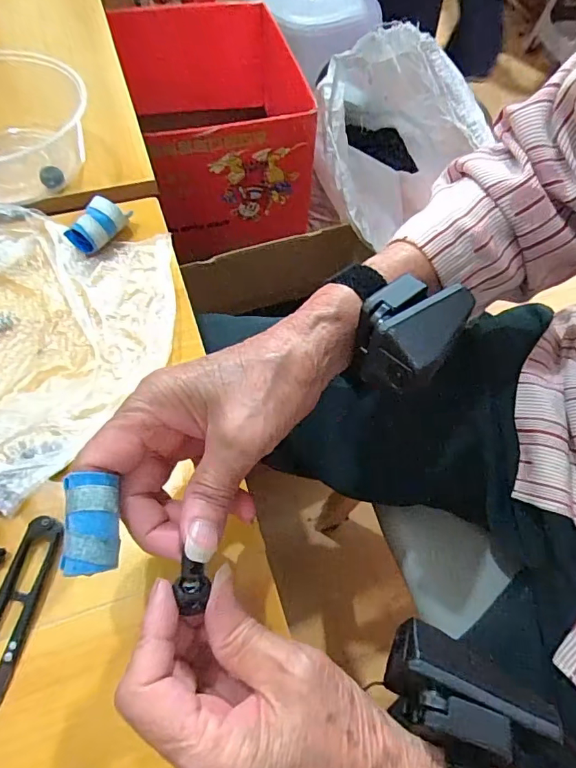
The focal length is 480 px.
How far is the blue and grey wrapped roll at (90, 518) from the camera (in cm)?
19.5
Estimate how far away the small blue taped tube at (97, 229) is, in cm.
36.0
